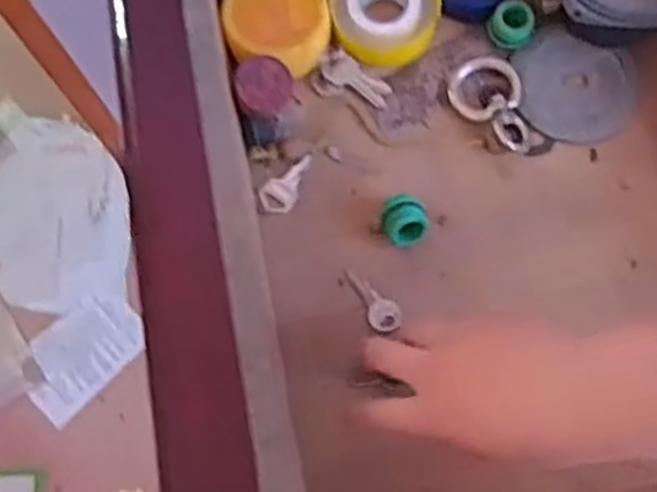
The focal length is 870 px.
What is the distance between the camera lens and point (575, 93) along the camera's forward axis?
1.899 feet

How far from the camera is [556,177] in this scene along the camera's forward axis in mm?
567

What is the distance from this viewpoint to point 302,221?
0.56m

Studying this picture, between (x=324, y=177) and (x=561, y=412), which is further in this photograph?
(x=324, y=177)

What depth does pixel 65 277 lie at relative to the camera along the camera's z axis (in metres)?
1.55

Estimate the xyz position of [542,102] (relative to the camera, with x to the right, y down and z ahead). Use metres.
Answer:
(0.143, -0.096, 0.576)

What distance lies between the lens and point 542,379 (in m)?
0.41

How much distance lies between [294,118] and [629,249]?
232mm

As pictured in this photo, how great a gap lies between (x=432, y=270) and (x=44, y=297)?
3.760 feet

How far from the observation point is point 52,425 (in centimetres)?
148.3

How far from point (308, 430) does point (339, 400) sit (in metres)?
0.03

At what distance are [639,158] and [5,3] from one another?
0.76 meters

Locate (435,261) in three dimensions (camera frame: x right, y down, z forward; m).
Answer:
(0.067, 0.010, 0.548)

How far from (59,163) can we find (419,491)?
1234 mm

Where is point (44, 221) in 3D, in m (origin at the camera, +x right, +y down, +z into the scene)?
(-0.505, -0.045, 1.564)

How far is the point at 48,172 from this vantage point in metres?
1.58

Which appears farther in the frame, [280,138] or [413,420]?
[280,138]

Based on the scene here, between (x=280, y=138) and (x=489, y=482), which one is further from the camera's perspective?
(x=280, y=138)

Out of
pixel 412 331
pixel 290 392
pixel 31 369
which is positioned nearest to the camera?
pixel 412 331

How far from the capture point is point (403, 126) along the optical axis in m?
0.58

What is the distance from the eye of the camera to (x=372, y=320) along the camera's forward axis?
0.54 metres

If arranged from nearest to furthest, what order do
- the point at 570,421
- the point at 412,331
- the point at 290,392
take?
the point at 570,421 < the point at 412,331 < the point at 290,392
